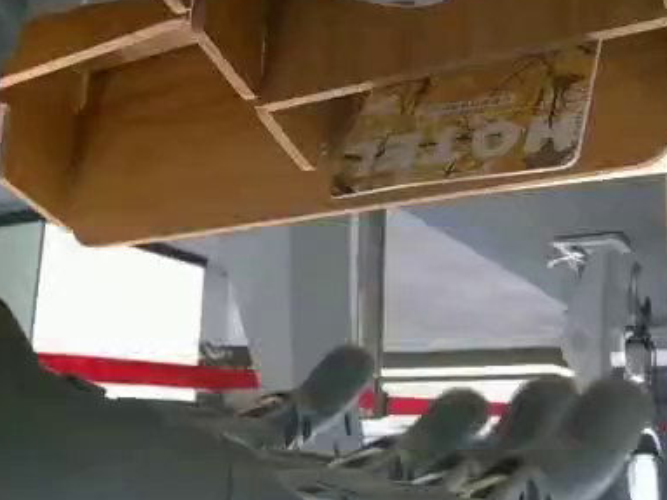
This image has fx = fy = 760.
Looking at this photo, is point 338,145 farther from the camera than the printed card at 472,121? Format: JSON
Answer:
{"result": true}
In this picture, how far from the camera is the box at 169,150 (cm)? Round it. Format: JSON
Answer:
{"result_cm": 24}
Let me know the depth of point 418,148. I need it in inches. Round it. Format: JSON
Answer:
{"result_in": 6}
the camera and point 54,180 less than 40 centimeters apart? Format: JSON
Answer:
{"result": true}
